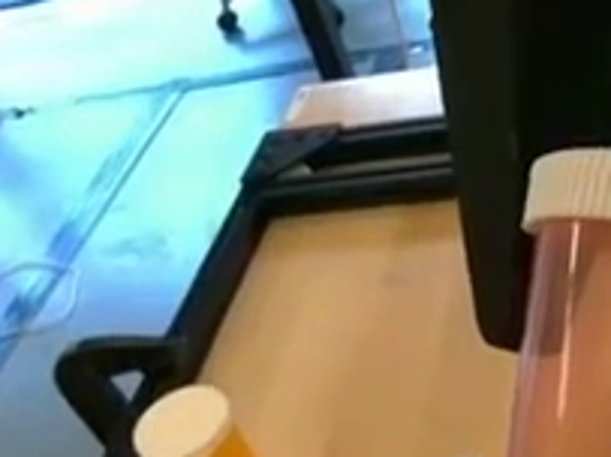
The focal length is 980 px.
Find how much deeper the spot at pixel x=428, y=139 is than the spot at pixel x=543, y=226 in this image. Reply in plain English.
The spot at pixel x=428, y=139 sits deeper in the scene than the spot at pixel x=543, y=226, by 0.58 m.
Find how much deeper the spot at pixel x=133, y=76 is than the spot at pixel x=139, y=190 in this image. Reply in plain English.
The spot at pixel x=133, y=76 sits deeper in the scene than the spot at pixel x=139, y=190, by 0.57 m.
Find how much deeper the spot at pixel x=106, y=230 is than the spot at pixel x=275, y=239 in this image. Reply in plain English.
The spot at pixel x=106, y=230 sits deeper in the scene than the spot at pixel x=275, y=239, by 1.76 m.
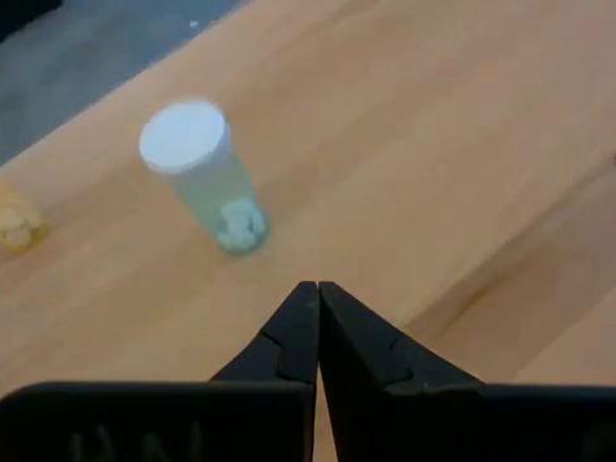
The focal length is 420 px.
Find how much deeper the spot at pixel x=53, y=77 is than the spot at pixel x=447, y=193 in this image. Reply in plain English.
The spot at pixel x=53, y=77 sits deeper in the scene than the spot at pixel x=447, y=193, by 1.59 m.
Find how much deeper the spot at pixel x=157, y=108 is than the spot at pixel x=217, y=123 in this image. Reply in plain English.
The spot at pixel x=157, y=108 sits deeper in the scene than the spot at pixel x=217, y=123, by 0.08 m.
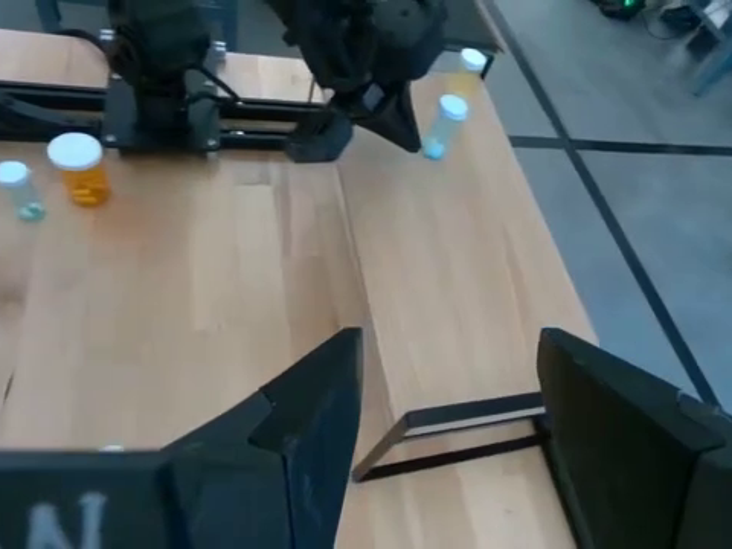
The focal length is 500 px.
Find how much deeper the spot at pixel x=670, y=246 is than the spot at pixel x=144, y=319 in this image. Reply in plain English.
The spot at pixel x=670, y=246 sits deeper in the scene than the spot at pixel x=144, y=319, by 1.42 m.
Find how much deeper the spot at pixel x=638, y=134 is than the spot at pixel x=130, y=145 in this image. Reply in plain English.
The spot at pixel x=638, y=134 sits deeper in the scene than the spot at pixel x=130, y=145, by 1.77 m.
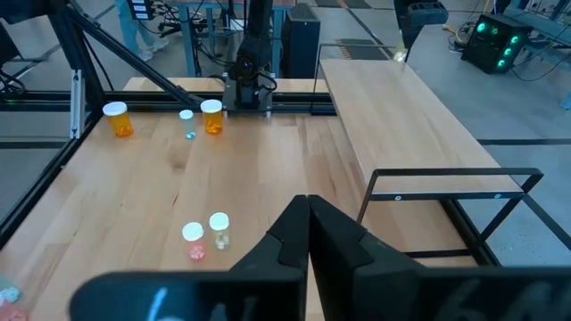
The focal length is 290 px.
Find how much deeper the spot at pixel x=518, y=96 is than the spot at pixel x=149, y=134 in this image. Reply in plain English.
The spot at pixel x=518, y=96 sits deeper in the scene than the spot at pixel x=149, y=134, by 2.04 m.
Find how much deeper the spot at pixel x=538, y=75 is than the spot at pixel x=235, y=121 in this image. Reply in plain English.
The spot at pixel x=538, y=75 sits deeper in the scene than the spot at pixel x=235, y=121, by 2.38 m.
